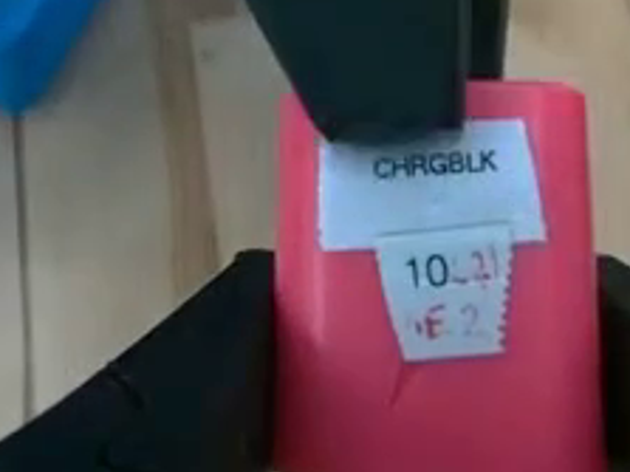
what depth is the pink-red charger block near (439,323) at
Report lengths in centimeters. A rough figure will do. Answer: 8 cm
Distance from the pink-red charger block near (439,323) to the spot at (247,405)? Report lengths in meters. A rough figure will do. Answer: 0.02 m
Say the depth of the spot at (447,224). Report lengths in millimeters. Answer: 84 mm
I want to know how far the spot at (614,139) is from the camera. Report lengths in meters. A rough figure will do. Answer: 0.25 m
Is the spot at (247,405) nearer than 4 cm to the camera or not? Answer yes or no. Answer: no
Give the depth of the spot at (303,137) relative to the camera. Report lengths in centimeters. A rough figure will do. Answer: 9 cm
